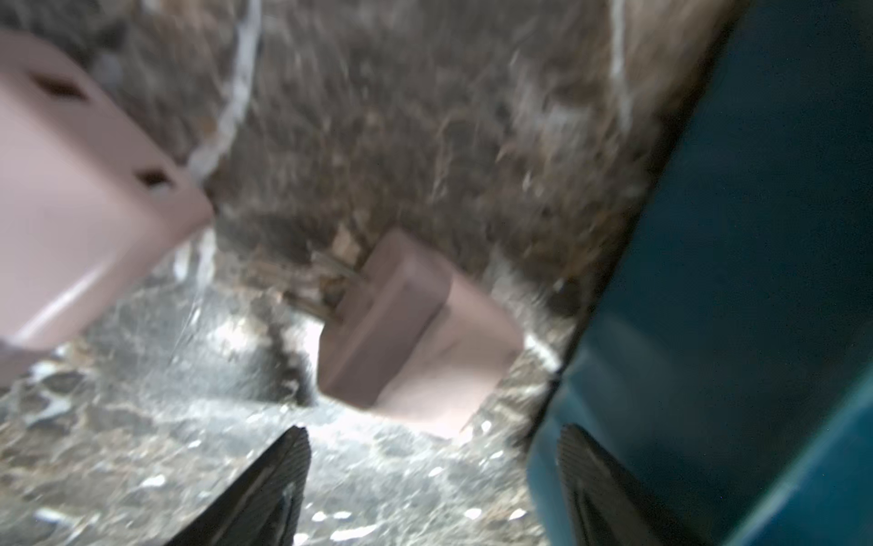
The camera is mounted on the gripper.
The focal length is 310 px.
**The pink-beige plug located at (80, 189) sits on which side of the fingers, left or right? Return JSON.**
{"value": "left"}

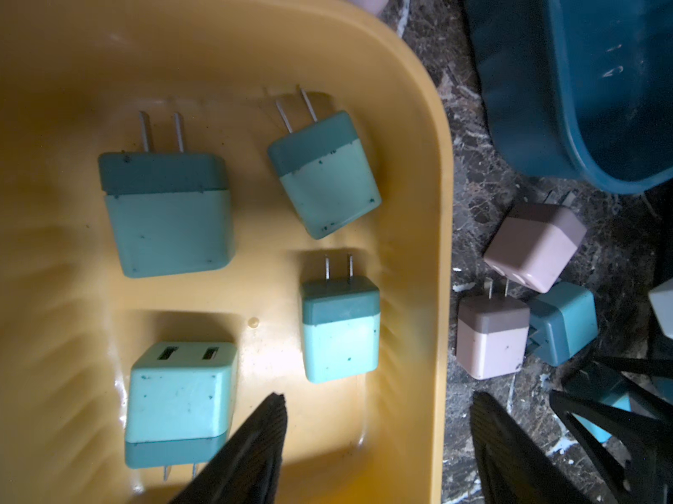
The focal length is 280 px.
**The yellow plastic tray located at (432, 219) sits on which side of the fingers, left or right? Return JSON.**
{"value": "right"}

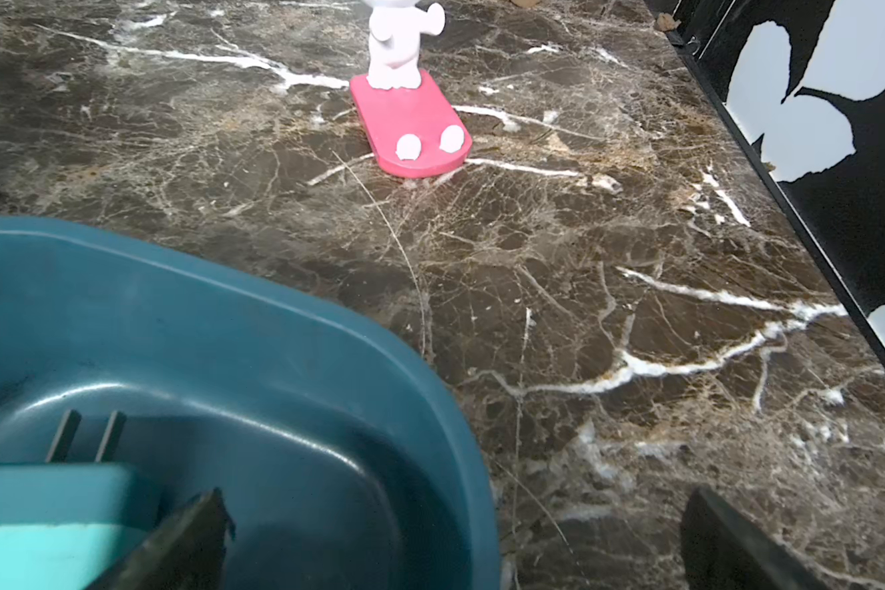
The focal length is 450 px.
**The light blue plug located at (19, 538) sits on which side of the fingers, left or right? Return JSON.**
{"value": "left"}

